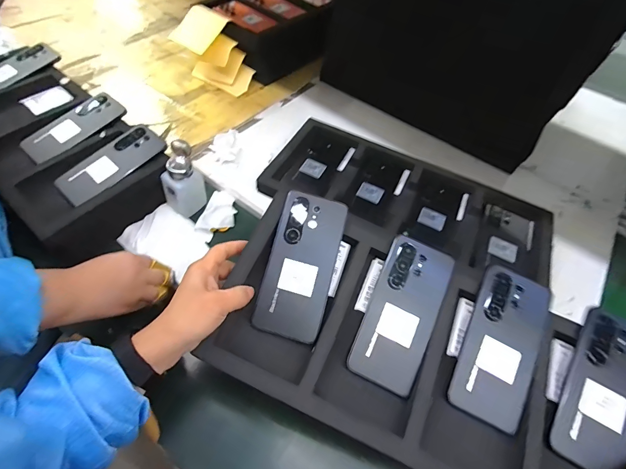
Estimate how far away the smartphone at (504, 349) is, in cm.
40.4
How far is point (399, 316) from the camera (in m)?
0.402
